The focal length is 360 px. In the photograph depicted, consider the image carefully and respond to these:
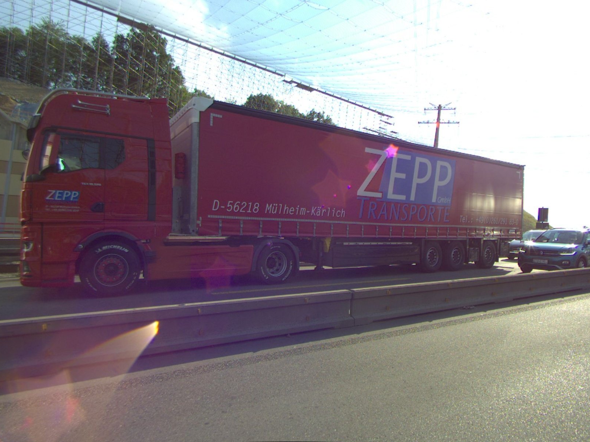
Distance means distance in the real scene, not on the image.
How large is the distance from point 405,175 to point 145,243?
7.77m

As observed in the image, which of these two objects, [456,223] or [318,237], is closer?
[318,237]

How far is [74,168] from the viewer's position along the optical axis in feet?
21.5

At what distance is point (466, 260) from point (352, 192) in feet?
26.9

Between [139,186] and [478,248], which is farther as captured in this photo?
[478,248]

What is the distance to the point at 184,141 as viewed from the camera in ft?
26.5

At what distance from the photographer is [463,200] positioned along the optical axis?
1290 centimetres

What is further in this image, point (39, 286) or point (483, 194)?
point (483, 194)

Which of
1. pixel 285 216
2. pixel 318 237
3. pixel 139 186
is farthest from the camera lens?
pixel 318 237

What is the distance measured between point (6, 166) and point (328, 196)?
46802 mm

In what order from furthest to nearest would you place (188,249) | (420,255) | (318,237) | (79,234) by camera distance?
1. (420,255)
2. (318,237)
3. (188,249)
4. (79,234)

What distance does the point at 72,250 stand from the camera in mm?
6583

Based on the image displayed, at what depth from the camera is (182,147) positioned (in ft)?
26.3

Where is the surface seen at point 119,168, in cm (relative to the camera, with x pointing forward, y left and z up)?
(698, 337, 98)

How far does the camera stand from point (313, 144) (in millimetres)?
9373

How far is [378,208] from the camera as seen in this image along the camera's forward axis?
10605 millimetres

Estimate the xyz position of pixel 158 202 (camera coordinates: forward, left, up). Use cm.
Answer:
(738, 278, 35)

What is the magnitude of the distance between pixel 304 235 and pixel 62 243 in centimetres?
552

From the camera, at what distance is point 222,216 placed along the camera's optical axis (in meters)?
8.10

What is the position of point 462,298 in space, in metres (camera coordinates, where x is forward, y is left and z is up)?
(6.83, -3.15, -1.40)

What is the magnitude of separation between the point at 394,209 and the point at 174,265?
6.58 m

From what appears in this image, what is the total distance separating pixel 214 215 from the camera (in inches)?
315

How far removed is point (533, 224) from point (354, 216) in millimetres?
20169
